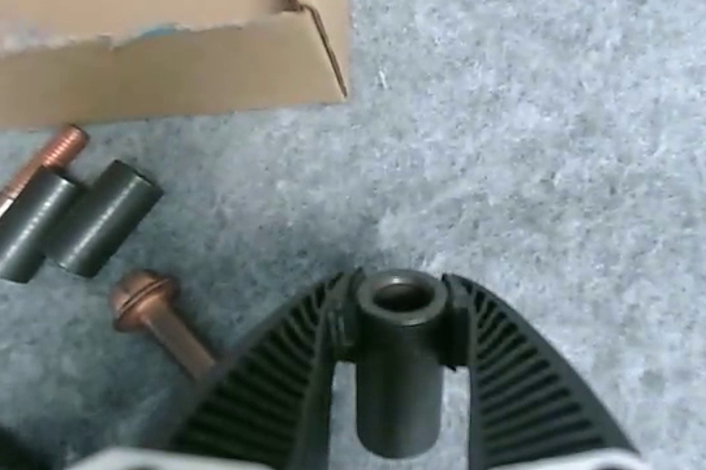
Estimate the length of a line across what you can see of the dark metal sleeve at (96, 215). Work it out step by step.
Physical size ≈ 1.9 cm
Edge pixels: (78, 200), (124, 240)
Size in pixels = sqrt((124 - 78)^2 + (240 - 200)^2) = 61 px
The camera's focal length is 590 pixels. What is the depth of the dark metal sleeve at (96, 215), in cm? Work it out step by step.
Distance = focal length * physical size / size in pixels = 590 * 1.9 / 61 = 18.4 cm
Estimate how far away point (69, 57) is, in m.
0.164
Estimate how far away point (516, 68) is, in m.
0.202
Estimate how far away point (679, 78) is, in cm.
19.5
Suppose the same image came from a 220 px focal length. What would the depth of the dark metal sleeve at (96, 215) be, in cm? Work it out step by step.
Distance = focal length * physical size / size in pixels = 220 * 1.9 / 61 = 6.9 cm
